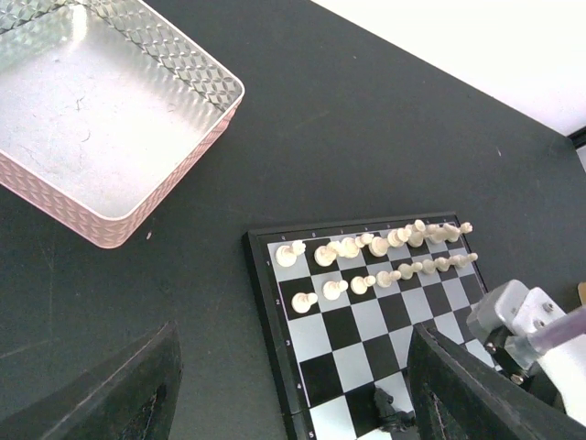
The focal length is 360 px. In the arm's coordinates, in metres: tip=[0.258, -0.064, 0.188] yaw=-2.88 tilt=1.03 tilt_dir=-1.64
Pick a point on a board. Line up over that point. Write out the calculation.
Board: at (339, 350)
Where the gripper would land: (167, 386)
Gap right in the image ≈ 0.127 m
Gap up in the image ≈ 0.032 m
Image right, in the arm's axes = (cos(yaw), sin(yaw)) = (cos(-2.88), sin(-2.88)) = (-0.966, -0.259)
Image up, in the arm's axes = (-sin(yaw), cos(yaw)) = (0.259, -0.966)
Move = gap right · image right + gap up · image up = 0.127 · (-0.966, -0.259) + 0.032 · (0.259, -0.966) = (-0.114, -0.064) m
New position = tip + move = (0.258, -0.064) + (-0.114, -0.064) = (0.144, -0.128) m
Distance to move = √((-0.114)² + (-0.064)²) = 0.131 m
Lined up to begin with (within 0.02 m)? 0.131 ≥ 0.02, so no
